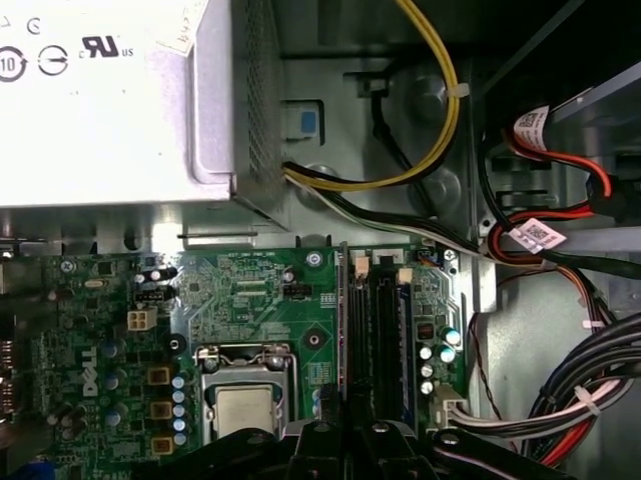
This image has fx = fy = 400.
The depth of the point at (529, 226) is 140 millimeters.
The blue strip near (406, 341) lies at roughly 198 millimeters from the camera.
As far as I can tell, the point at (565, 204) is 219 millimeters from the camera.
From the point at (565, 204) to the blue strip near (406, 341) it is 119 millimeters.
